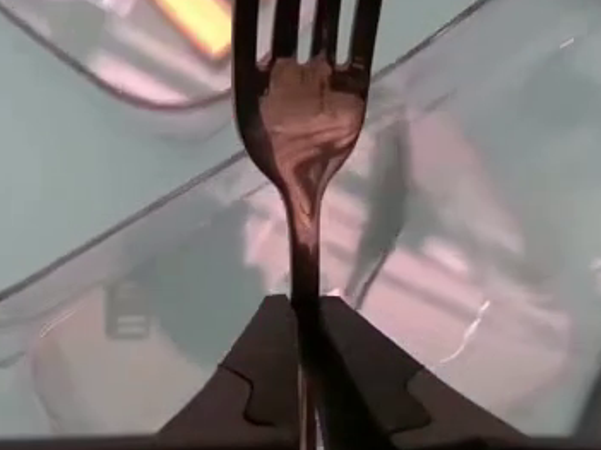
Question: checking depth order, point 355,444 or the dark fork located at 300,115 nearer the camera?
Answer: Point 355,444.

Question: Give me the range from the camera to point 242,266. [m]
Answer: About 0.245 m.

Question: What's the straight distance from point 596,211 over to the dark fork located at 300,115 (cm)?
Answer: About 19.9 cm.

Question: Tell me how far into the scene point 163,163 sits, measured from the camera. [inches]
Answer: About 9.6 in.

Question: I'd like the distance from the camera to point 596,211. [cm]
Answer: About 26.3 cm.

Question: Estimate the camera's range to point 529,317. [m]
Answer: About 0.259 m.

